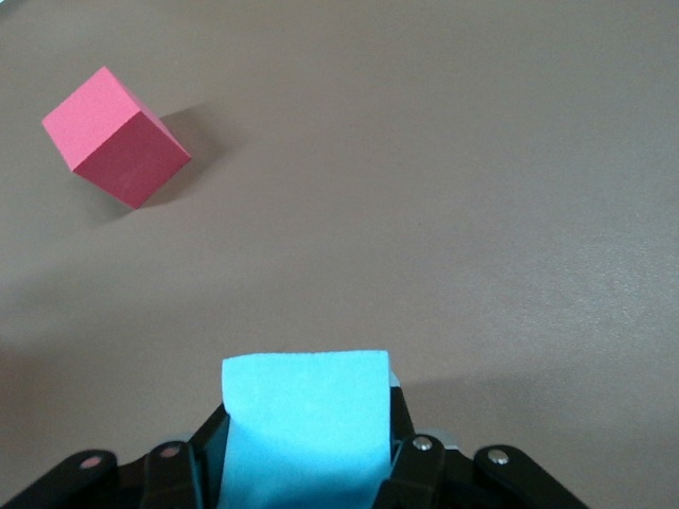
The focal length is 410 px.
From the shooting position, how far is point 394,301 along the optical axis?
9.48 inches

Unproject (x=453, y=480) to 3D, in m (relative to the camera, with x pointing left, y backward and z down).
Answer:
(-0.029, -0.105, 0.058)

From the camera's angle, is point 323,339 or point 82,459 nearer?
point 82,459

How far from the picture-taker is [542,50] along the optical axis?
26.9 centimetres

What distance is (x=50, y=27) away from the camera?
423mm

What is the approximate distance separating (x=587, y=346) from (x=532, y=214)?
0.08m

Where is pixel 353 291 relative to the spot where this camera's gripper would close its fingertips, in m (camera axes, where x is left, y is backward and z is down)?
(-0.018, -0.085, -0.039)

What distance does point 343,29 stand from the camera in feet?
1.05

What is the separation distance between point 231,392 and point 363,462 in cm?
4.8

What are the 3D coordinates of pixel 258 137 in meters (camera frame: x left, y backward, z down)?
(0.062, -0.306, -0.089)

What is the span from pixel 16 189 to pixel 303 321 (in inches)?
11.72

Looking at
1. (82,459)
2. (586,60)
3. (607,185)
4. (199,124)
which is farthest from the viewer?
(199,124)

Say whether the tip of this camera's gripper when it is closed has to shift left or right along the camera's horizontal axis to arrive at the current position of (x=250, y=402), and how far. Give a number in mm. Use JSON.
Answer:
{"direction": "left", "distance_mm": 19}

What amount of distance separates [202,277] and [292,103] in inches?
5.72

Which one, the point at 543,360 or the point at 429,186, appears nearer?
the point at 543,360

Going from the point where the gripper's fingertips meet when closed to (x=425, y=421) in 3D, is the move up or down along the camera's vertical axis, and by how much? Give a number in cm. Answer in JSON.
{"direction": "down", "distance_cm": 2.7}

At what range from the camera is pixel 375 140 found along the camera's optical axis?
28.0 cm

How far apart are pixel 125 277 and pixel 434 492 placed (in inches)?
10.81

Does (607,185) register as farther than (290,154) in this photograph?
No

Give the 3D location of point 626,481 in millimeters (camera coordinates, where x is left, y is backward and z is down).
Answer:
(-130, -186, 103)

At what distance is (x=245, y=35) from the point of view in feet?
1.14

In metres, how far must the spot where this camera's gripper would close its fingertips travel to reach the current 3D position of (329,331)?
0.08

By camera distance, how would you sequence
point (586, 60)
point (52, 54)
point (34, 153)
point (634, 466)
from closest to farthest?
point (634, 466)
point (586, 60)
point (34, 153)
point (52, 54)

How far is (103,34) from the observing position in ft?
1.31

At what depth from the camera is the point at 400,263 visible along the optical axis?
0.811ft

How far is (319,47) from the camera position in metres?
0.32

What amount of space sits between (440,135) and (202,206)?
175 millimetres
